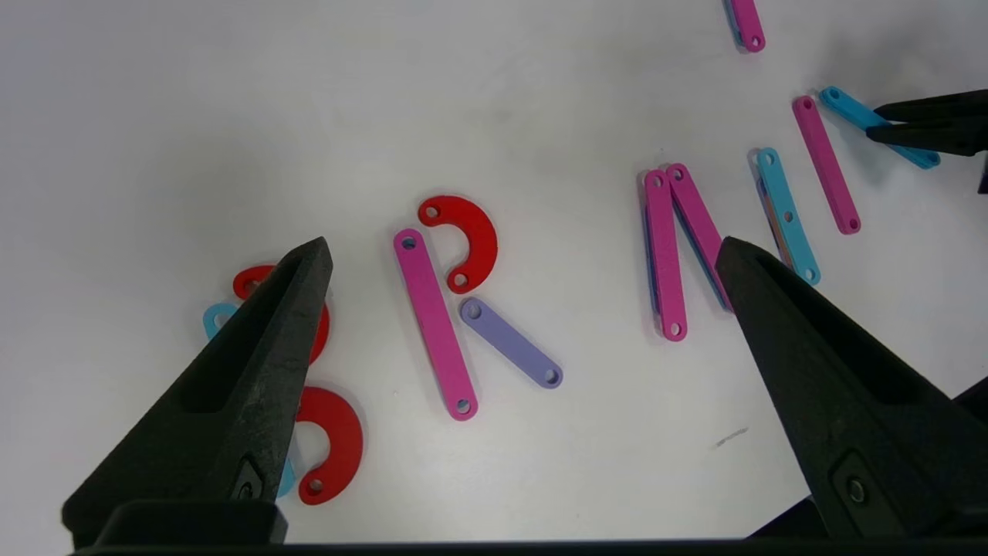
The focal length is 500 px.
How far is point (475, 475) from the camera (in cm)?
33.3
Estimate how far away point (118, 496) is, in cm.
6.4
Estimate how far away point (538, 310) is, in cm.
35.7
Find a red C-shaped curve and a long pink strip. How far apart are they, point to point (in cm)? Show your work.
Red C-shaped curve: pixel (448, 209), depth ≈ 34.4 cm
Long pink strip: pixel (657, 180), depth ≈ 38.4 cm
Offset across the image ≈ 16.1 cm
Depth offset = 38.4 − 34.4 = 4.0 cm
Total distance = √(offset across the image² + depth offset²) = √(16.1² + 4.0²) = 16.6 cm
